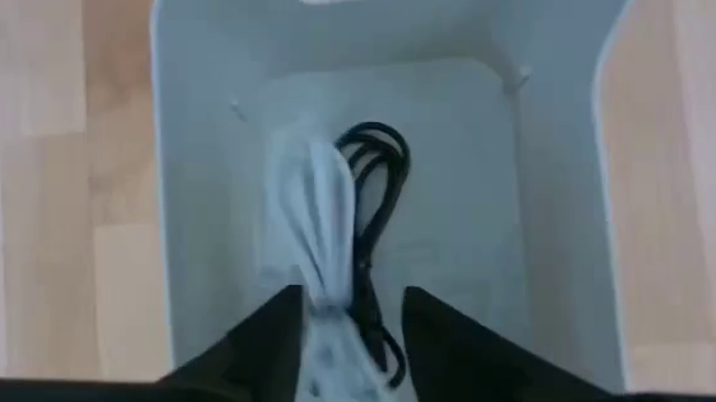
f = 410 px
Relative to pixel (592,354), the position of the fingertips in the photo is higher.
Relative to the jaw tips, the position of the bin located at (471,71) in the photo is higher.
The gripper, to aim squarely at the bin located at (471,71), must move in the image up.
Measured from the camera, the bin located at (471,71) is 19.1 cm away.
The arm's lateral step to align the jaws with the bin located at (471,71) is 6.3 cm right.
